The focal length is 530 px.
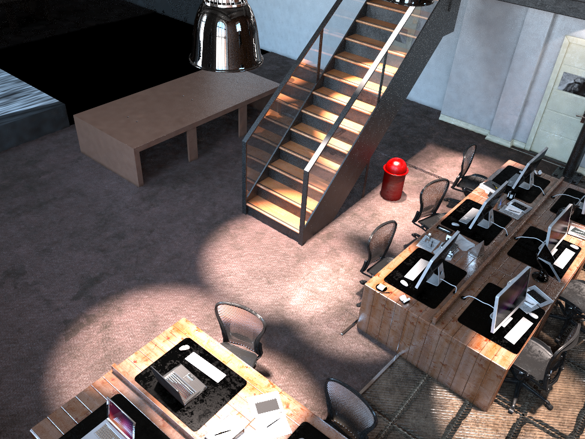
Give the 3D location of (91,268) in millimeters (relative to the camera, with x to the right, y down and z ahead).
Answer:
(-2726, 667, 7203)

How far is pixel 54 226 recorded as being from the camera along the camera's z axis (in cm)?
788

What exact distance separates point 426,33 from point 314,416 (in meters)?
6.03

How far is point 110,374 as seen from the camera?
501cm

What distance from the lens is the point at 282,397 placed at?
16.1 feet

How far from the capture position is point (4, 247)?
24.4 feet

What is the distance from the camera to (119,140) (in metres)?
8.54

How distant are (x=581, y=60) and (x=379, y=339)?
647cm

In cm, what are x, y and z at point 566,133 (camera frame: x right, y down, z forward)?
(513, -162, 999)

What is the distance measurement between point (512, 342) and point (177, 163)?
6.27 meters

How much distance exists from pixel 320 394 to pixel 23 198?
568 centimetres

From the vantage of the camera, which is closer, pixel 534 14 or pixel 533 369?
pixel 533 369

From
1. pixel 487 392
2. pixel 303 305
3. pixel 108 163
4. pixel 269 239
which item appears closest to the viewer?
pixel 487 392

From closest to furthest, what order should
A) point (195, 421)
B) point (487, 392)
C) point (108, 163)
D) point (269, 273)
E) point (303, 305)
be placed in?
1. point (195, 421)
2. point (487, 392)
3. point (303, 305)
4. point (269, 273)
5. point (108, 163)

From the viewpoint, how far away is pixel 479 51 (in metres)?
10.3

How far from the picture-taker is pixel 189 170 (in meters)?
9.29

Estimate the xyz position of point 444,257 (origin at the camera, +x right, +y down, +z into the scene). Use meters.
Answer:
(1.73, 0.44, 6.07)

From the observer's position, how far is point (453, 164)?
996cm

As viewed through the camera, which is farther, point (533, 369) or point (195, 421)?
point (533, 369)

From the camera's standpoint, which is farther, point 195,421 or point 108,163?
point 108,163

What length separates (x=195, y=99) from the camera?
9902mm

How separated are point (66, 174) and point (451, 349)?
6.80 meters

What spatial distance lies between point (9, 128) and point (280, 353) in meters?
6.62
